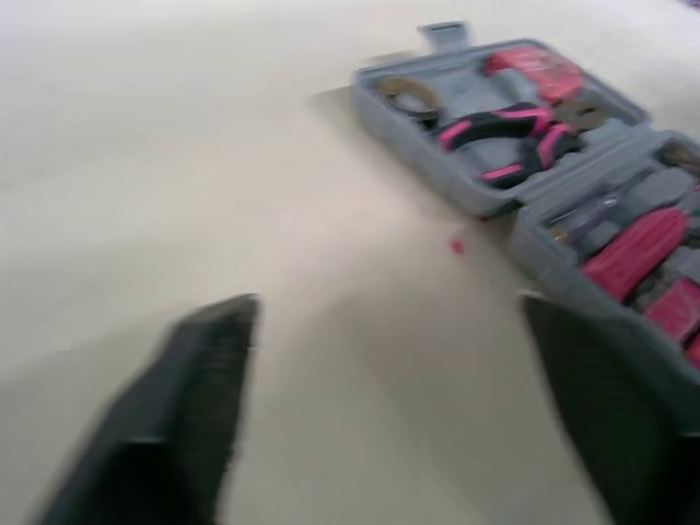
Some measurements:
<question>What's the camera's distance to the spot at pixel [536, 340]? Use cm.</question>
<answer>9.9 centimeters.</answer>
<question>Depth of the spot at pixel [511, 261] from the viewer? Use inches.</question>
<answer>8.1 inches.</answer>
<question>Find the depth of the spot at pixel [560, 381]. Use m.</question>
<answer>0.087 meters.</answer>
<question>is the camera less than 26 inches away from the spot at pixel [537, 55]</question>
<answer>Yes.</answer>
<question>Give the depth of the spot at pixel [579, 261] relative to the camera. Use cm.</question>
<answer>19.9 centimeters.</answer>
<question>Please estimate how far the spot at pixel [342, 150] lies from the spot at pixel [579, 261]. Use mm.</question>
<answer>127 millimeters.</answer>
